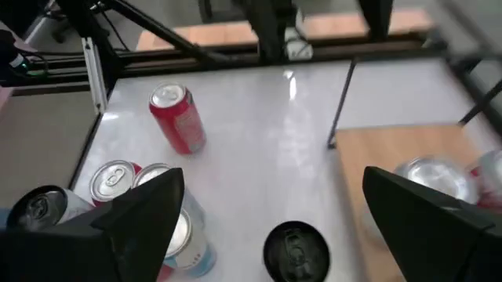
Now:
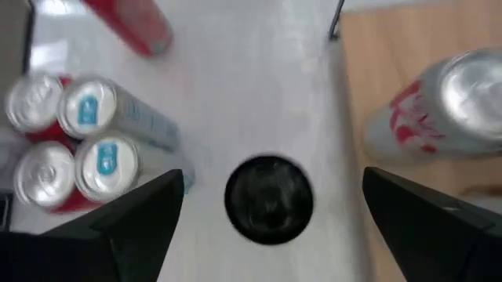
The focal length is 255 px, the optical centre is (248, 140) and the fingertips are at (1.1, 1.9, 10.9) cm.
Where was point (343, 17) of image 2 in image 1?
[337, 133]
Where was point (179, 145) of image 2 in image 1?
[204, 228]
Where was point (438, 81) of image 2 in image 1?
[405, 173]
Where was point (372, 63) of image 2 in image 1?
[363, 166]
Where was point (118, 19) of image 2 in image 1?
[174, 126]
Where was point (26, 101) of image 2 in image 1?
[103, 179]
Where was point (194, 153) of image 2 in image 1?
[217, 237]
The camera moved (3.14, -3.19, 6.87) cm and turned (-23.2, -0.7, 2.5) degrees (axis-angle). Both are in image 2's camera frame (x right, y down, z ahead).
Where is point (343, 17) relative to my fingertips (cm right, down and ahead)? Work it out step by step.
In image 1: (337, 133)
Lens distortion: small
With the camera's turn undone = (337, 133) rotated by (23.2, 0.7, -2.5) degrees = (347, 17)
Disparity in x = 347 - 343 = 4 px, too small to triangulate
Depth by eye ≈ 28.9 cm
Right of the camera ≈ 10.9 cm
Down from the camera ≈ -14.1 cm
Offset = (right, down, depth) - fingertips = (10.9, -14.1, 28.9) - (1.1, 1.9, 10.9) = (9.8, -16.0, 18.0) cm
Between the fingers? no
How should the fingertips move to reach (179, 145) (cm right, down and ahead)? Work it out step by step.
In image 1: (204, 228)
Lens distortion: small
With the camera's turn undone = (204, 228) rotated by (23.2, 0.7, -2.5) degrees = (211, 123)
Disparity in x = 211 - 179 = 32 px
Pixels from centre = 211 - 248 = -37 px
Depth = (focal length · move right - pixels from centre · move ahead) / disparity = (255 · 3.14 - (-37) · 6.87) / 32 = (800.7 - (-254.19)) / 32 = 1054.89 / 32 = 33.0 cm
Right of the camera = (x - centre x) · depth / focal length = (179 - 248) · 33.0 / 255 = -8.9 cm
Down from the camera = (y - centre y) · depth / focal length = (145 - 140) · 33.0 / 255 = 0.6 cm
Offset = (right, down, depth) - fingertips = (-8.9, 0.6, 33.0) - (1.1, 1.9, 10.9) = (-10.0, -1.3, 22.1) cm
Between the fingers? no
